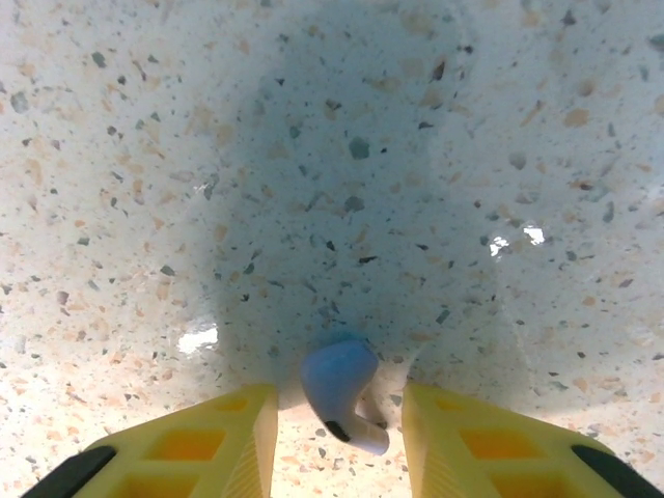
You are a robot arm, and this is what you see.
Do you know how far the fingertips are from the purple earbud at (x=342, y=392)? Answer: Looks like 1.2 cm.
